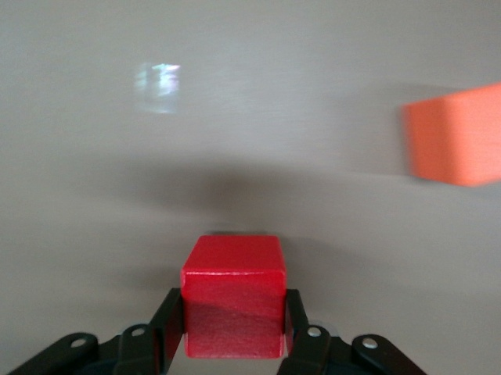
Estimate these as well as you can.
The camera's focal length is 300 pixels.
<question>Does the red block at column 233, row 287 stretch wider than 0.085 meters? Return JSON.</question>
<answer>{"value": false}</answer>
